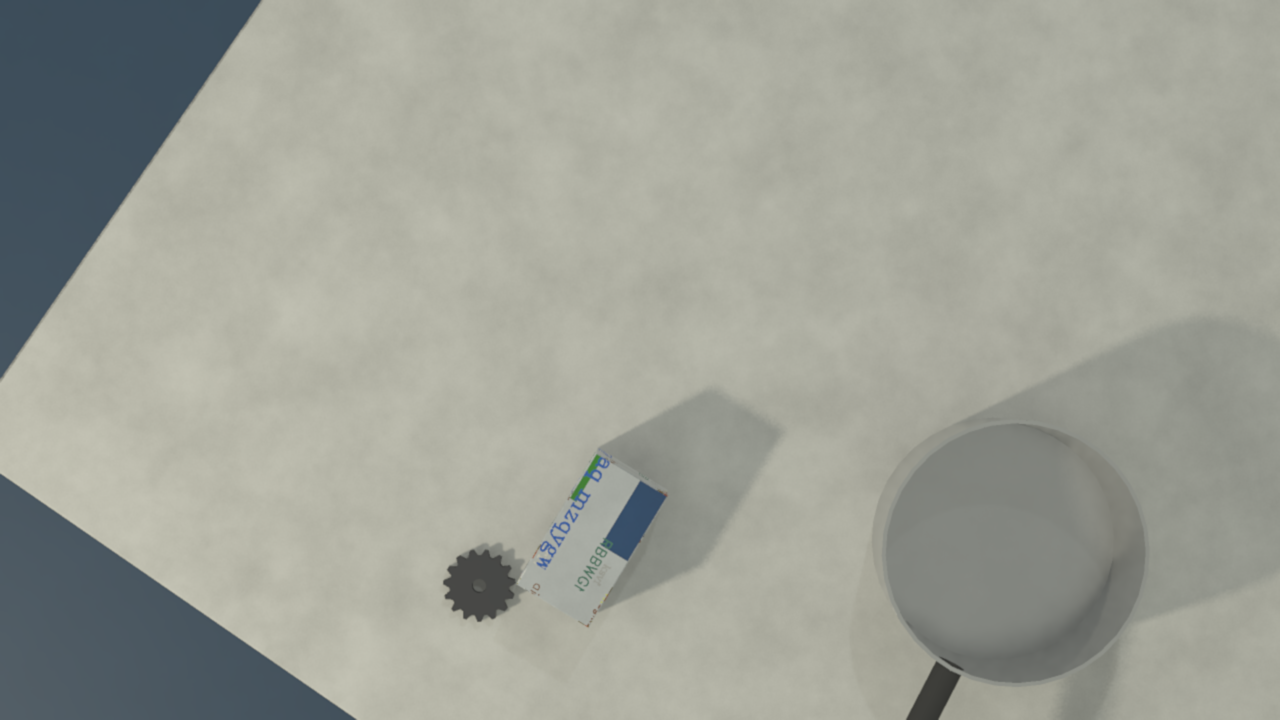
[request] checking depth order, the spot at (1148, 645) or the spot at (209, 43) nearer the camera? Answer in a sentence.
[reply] In the comparison between the spot at (1148, 645) and the spot at (209, 43), the closer to the camera is the spot at (1148, 645).
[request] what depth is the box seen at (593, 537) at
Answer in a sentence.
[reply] The box seen at (593, 537) appears at a camera distance of 1.95 meters.
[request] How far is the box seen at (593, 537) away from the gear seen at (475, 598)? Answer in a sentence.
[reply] A string stretched from the box seen at (593, 537) to the gear seen at (475, 598) would measure 0.13 meters.
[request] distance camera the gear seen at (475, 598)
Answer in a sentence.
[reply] The range from the camera to the gear seen at (475, 598) is 2.02 meters.
